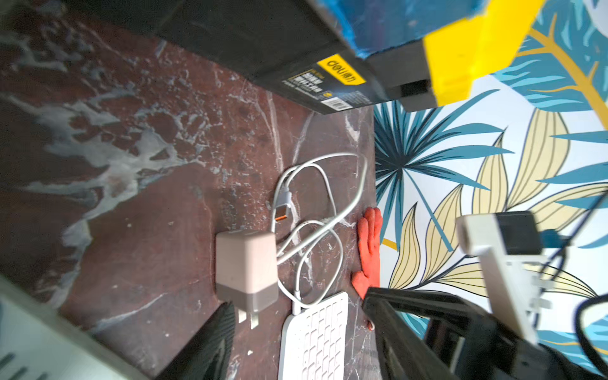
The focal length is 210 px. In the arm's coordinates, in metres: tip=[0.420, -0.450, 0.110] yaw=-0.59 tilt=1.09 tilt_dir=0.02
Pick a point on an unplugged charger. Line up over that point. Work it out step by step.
Unplugged charger: pixel (245, 266)
Where the gripper would land: (194, 275)
Offset right in the image ≈ 0.012 m
Offset up in the image ≈ 0.008 m
Image right, in the arm's axes = (cos(yaw), sin(yaw)) = (cos(-0.59), sin(-0.59)) = (0.831, -0.556)
Image up, in the arm's axes = (-sin(yaw), cos(yaw)) = (0.556, 0.831)
Move = offset right × image right + offset up × image up = 0.012 × (0.831, -0.556) + 0.008 × (0.556, 0.831) = (0.014, 0.000) m
Target = tip + move = (0.420, -0.450) + (0.014, 0.000) = (0.434, -0.450) m
Length of the move = √(0.014² + 0.000²) = 0.014 m
Already lined up (within 0.02 m)? 0.014 < 0.02, so yes
